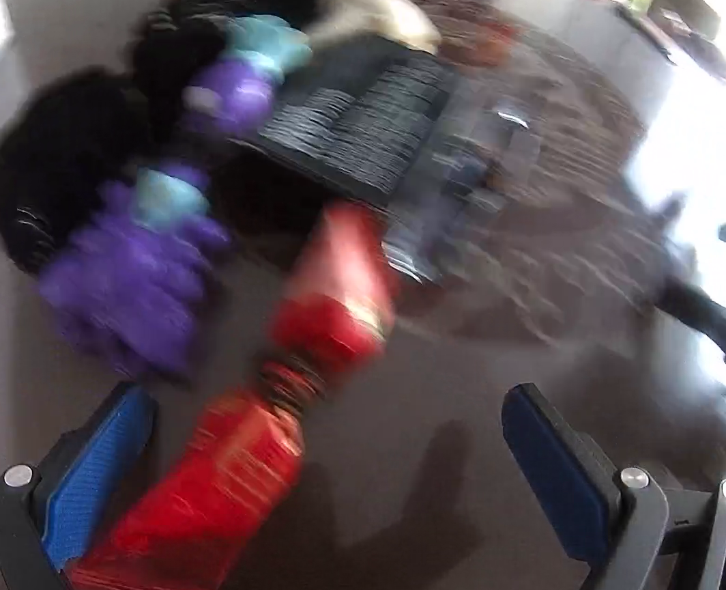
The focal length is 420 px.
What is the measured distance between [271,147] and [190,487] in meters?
0.110

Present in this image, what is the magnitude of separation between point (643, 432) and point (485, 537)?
0.303ft

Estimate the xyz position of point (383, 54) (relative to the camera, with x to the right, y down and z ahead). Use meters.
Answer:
(0.012, -0.115, 0.179)

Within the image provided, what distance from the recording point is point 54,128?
10.1cm

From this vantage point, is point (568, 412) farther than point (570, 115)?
No

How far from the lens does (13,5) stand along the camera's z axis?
0.689 feet

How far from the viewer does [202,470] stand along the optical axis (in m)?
0.089

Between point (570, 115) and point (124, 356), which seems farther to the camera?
point (570, 115)

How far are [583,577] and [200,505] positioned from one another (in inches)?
5.59

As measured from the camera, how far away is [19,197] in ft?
0.302

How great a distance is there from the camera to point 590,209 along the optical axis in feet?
0.686

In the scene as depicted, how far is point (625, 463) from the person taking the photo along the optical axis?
5.68 inches

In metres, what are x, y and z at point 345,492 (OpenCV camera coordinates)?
(-0.004, 0.061, 0.121)

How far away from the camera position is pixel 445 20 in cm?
28.4

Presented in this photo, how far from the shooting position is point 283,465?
0.321 ft

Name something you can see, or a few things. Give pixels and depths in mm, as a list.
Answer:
- black box (361,121): 153 mm
- red wrapper (224,483): 88 mm
- purple toy (128,271): 109 mm

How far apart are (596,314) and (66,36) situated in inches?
14.22

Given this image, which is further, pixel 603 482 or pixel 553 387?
pixel 553 387
